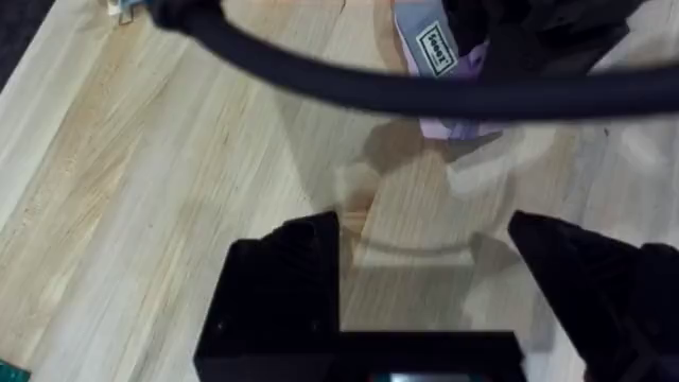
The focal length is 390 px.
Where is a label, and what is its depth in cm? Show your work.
Location: (441, 59)
Opposite edges: (426, 29), (447, 70)
Size in the image = √((447 − 426)² + (70 − 29)²) = 46 px
Physical size ≈ 3.6 cm
Distance = focal length × physical size / size in the image = 390 × 3.6 / 46 = 30.5 cm
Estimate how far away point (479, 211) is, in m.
0.306
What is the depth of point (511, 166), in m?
0.312
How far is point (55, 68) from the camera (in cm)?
40.1
